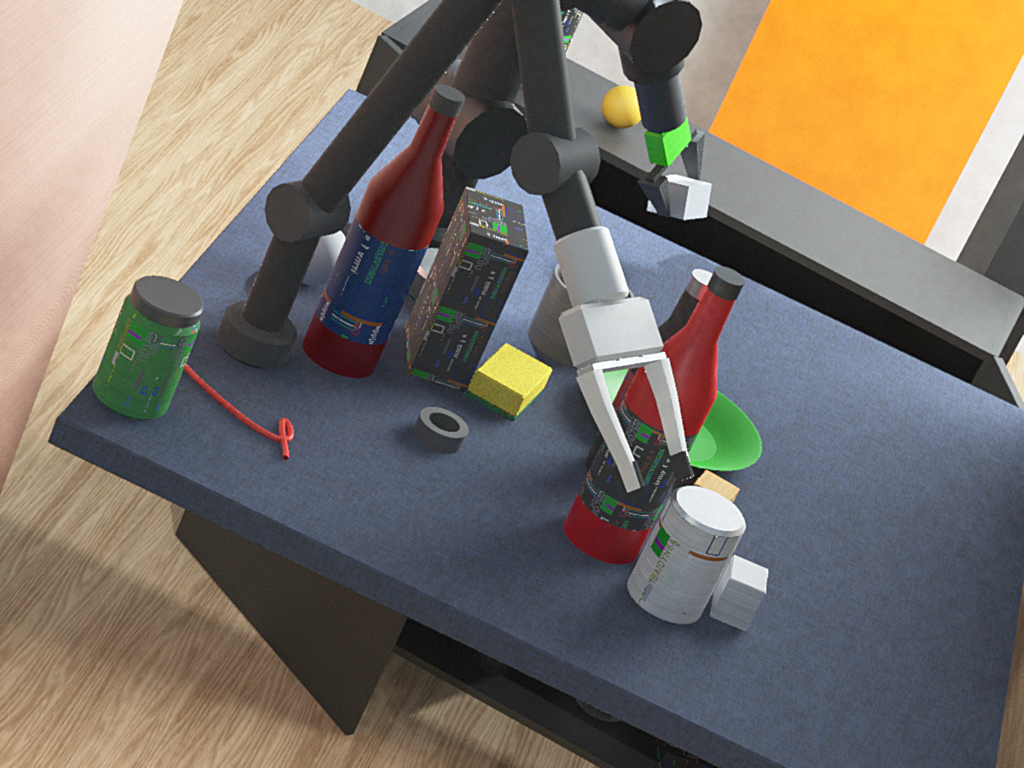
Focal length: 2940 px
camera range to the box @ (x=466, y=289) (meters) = 2.86
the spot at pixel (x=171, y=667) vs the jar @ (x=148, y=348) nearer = jar @ (x=148, y=348)
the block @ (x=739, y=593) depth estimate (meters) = 2.72
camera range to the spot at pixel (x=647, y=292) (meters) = 3.27
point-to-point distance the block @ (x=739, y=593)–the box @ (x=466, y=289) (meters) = 0.41
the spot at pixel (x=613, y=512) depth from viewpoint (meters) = 2.72
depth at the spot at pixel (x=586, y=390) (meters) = 2.53
